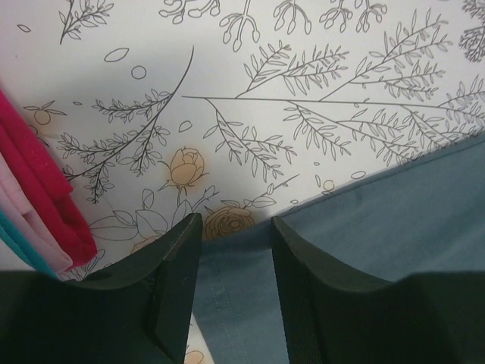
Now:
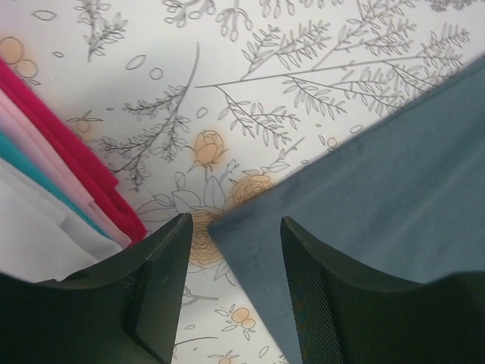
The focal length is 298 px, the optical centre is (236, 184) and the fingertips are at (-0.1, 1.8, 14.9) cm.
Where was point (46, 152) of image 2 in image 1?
out of view
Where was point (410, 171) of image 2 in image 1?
[410, 231]
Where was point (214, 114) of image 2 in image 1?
[199, 130]
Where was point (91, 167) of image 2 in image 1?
[40, 167]
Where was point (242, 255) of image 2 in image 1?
[206, 293]
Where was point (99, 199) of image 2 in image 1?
[42, 206]
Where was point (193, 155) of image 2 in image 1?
[167, 172]
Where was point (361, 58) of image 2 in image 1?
[378, 97]
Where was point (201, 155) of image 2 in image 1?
[177, 174]
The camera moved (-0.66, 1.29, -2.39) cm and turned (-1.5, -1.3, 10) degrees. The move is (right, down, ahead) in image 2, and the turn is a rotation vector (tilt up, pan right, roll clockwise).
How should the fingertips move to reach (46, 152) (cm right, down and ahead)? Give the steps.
In image 1: out of view, so can't triangulate
Estimated depth ≈ 13.3 cm
Right of the camera = (x - centre x) × depth / focal length = (46 - 236) × 13.3 / 298 = -8.5 cm
Down from the camera = (y - centre y) × depth / focal length = (152 - 184) × 13.3 / 298 = -1.4 cm
Offset = (right, down, depth) - fingertips = (-8.5, -1.4, 13.3) - (-0.1, 1.8, 14.9) = (-8.4, -3.2, -1.6) cm
Between the fingers? no
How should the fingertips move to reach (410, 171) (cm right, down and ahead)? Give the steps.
In image 1: (410, 231)
Lens distortion: small
With the camera's turn undone = (410, 231) rotated by (1.5, 1.3, -10) degrees = (424, 192)
Parallax in y = 192 - 171 = 21 px
Pixels from centre = 192 - 184 = 8 px
Depth = (focal length × move down - pixels from centre × move ahead) / parallax = (298 × 1.29 - 8 × (-2.39)) / 21 = (384.42 - (-19.12)) / 21 = 403.54 / 21 = 19.2 cm
Right of the camera = (x - centre x) × depth / focal length = (410 - 236) × 19.2 / 298 = 11.2 cm
Down from the camera = (y - centre y) × depth / focal length = (171 - 184) × 19.2 / 298 = -0.8 cm
Offset = (right, down, depth) - fingertips = (11.2, -0.8, 19.2) - (-0.1, 1.8, 14.9) = (11.3, -2.6, 4.3) cm
Between the fingers? no
